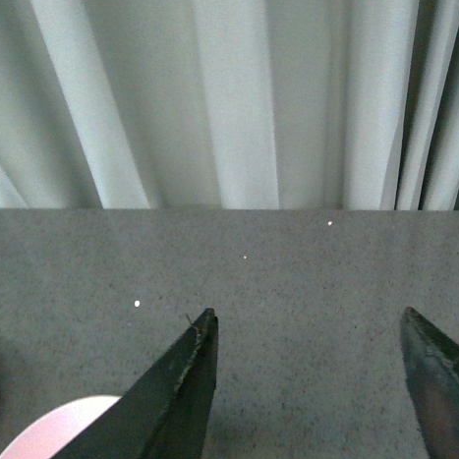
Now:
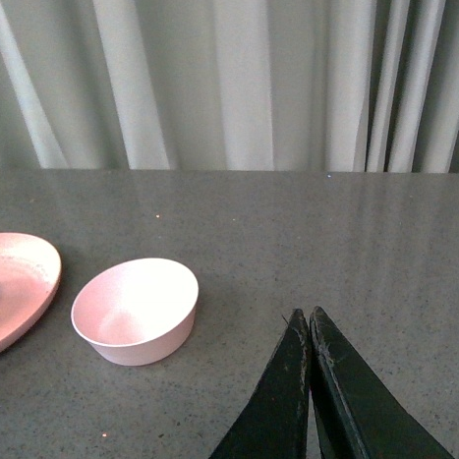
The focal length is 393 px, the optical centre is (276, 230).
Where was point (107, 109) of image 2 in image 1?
[69, 137]
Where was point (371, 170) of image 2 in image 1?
[402, 209]
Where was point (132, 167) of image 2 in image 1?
[105, 206]
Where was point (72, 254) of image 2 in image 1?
[10, 355]
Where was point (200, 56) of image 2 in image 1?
[180, 70]
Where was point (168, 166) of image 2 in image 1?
[148, 205]
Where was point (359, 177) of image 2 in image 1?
[388, 217]
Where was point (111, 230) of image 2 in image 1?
[67, 312]
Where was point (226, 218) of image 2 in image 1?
[218, 290]
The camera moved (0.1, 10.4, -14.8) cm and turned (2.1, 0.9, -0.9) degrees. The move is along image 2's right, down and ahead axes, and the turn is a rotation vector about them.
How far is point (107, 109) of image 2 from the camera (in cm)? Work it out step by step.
Match in image 1: (69, 137)
Lens distortion: small
With the camera's turn undone = (69, 137) rotated by (-2.1, -0.9, 0.9) degrees = (64, 148)
Parallax in x = 64 − 107 = -43 px
Pixels from centre = 64 − 276 = -212 px
Depth = (focal length × move right − pixels from centre × move ahead) / parallax = (393 × 0.1 − (-212) × (-14.8)) / (-43) = (39.3 − 3137.6) / (-43) = -3098.3 / (-43) = 72.1 cm
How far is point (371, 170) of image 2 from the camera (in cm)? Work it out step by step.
Match in image 1: (402, 209)
Lens distortion: small
With the camera's turn undone = (402, 209) rotated by (-2.1, -0.9, 0.9) degrees = (395, 225)
Parallax in y = 225 − 170 = 55 px
Pixels from centre = 225 − 230 = -5 px
Depth = (focal length × move down − pixels from centre × move ahead) / parallax = (393 × 10.4 − (-5) × (-14.8)) / 55 = (4087.2 − 74) / 55 = 4013.2 / 55 = 73.0 cm
